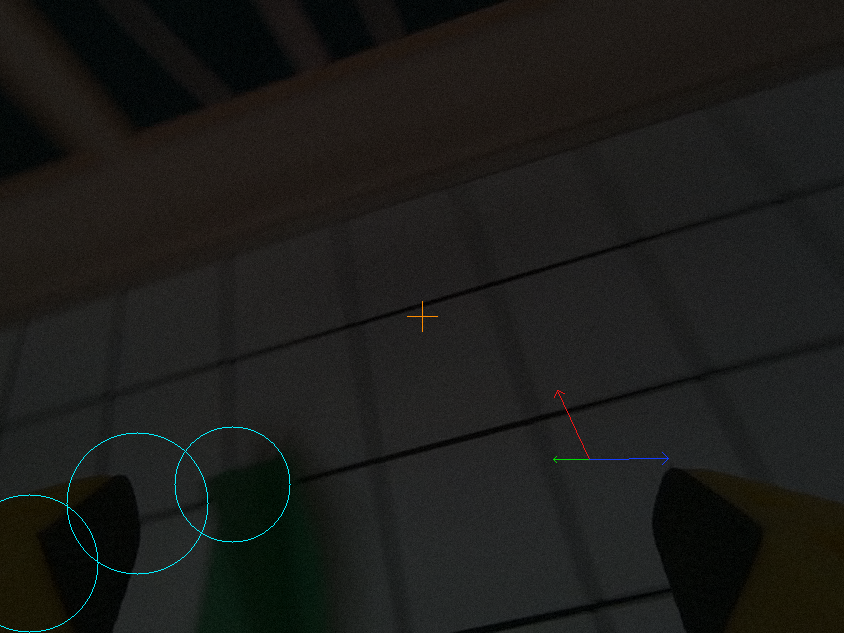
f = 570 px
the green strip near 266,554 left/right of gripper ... left
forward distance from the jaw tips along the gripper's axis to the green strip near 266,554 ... 6.2 inches
